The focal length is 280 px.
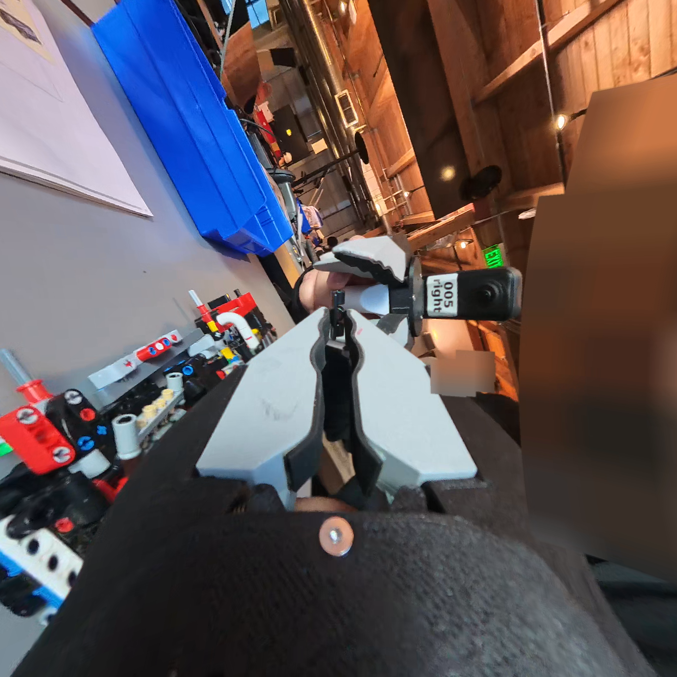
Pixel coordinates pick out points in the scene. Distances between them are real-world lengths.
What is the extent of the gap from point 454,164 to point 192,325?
447.9 cm

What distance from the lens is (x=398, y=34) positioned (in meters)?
3.280

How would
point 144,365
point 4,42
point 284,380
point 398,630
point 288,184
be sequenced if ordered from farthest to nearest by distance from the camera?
point 288,184
point 4,42
point 144,365
point 284,380
point 398,630

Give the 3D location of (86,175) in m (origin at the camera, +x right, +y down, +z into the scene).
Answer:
(-0.186, -0.121, 0.210)

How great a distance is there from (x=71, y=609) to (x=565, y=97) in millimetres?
4051

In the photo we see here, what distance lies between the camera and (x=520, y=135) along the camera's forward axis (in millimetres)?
3221

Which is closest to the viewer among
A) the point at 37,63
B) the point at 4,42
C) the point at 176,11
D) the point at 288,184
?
the point at 4,42

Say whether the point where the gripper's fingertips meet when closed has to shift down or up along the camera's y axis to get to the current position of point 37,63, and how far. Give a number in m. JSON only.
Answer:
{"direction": "up", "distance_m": 0.194}

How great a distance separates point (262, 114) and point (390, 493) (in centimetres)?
552.2

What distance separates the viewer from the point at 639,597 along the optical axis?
8.21 inches

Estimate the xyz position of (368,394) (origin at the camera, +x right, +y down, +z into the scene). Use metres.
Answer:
(0.009, 0.017, 0.084)

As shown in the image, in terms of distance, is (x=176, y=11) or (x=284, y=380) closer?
(x=284, y=380)

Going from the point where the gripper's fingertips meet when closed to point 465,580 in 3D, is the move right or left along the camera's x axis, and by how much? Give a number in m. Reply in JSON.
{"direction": "right", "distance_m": 0.020}

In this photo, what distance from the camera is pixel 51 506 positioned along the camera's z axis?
0.087 metres

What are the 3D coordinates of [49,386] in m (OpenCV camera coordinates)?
(-0.130, 0.021, 0.127)

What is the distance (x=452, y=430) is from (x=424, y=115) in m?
4.648

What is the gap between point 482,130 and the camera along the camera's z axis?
3.469 metres

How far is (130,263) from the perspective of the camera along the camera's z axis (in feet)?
0.716

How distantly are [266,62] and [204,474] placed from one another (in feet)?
12.663

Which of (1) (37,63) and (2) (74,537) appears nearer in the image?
(2) (74,537)

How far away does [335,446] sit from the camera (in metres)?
0.554

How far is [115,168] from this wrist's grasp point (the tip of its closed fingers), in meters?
0.259

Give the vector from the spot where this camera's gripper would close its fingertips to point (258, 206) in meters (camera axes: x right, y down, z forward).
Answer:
(-0.101, -0.153, 0.208)

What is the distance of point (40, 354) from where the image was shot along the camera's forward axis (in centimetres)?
13.0

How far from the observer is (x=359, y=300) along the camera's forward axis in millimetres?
246

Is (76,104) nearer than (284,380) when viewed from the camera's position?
No

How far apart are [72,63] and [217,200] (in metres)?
0.158
